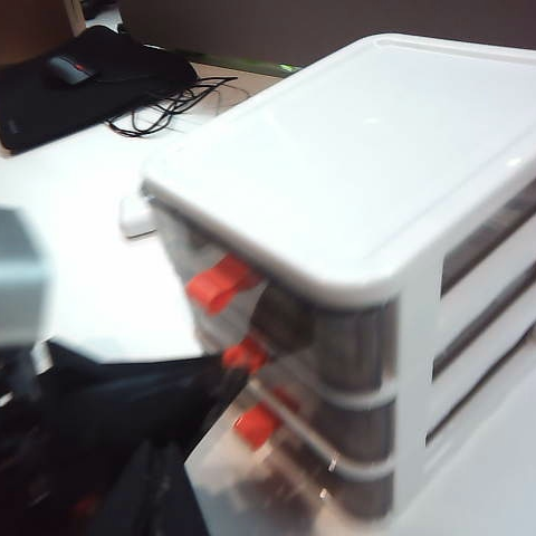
What is the lateral distance, with direction, from the gripper tips to the small white case at (136, 214) in centimetres? Roughly is fine.
Answer: That's 6 cm left.
How far forward until the jaws are level with the small white case at (136, 214) in centimetres? Roughly is fine.
Answer: 36 cm along the approach axis.
